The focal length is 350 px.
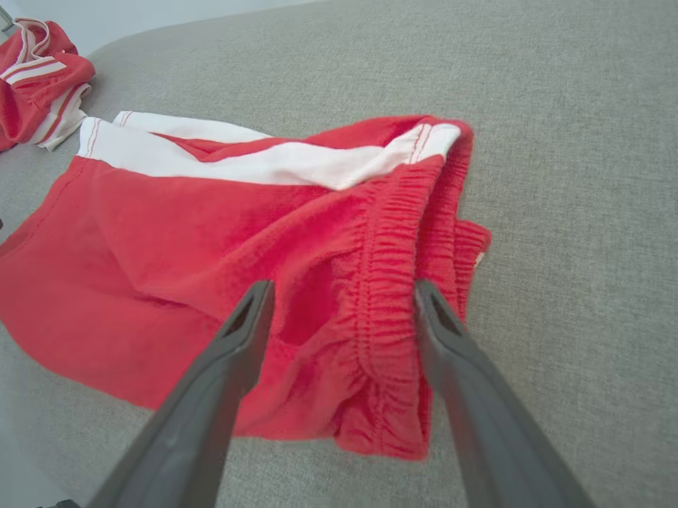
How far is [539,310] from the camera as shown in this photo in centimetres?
13.0

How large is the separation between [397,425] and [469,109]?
0.163 meters

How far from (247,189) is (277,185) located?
0.016m

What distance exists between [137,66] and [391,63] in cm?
30.3

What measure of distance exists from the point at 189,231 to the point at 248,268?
5.5 centimetres

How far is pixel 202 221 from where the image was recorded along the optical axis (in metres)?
0.174

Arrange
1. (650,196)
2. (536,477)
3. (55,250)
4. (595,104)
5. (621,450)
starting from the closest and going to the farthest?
1. (536,477)
2. (621,450)
3. (650,196)
4. (595,104)
5. (55,250)

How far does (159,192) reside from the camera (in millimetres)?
191

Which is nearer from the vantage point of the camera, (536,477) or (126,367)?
(536,477)

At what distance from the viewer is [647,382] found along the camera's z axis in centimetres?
11.0

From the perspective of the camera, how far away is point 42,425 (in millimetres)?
200

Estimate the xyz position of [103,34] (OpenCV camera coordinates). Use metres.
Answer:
(-0.521, -0.487, 0.759)

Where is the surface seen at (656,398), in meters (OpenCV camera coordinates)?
(0.105, 0.048, 0.108)

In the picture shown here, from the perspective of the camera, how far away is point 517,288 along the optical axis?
5.35 inches

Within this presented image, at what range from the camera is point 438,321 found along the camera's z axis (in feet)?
0.286

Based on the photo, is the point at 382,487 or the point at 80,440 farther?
the point at 80,440

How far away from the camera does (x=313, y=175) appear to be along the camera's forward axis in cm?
15.4

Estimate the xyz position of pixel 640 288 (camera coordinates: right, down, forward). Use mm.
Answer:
(112, 13, 122)

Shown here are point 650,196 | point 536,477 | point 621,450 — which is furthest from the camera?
point 650,196

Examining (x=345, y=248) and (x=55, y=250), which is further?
(x=55, y=250)

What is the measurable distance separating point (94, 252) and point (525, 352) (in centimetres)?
23.1

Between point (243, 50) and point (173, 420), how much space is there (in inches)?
12.96

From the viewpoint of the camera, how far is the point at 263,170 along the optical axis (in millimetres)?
171
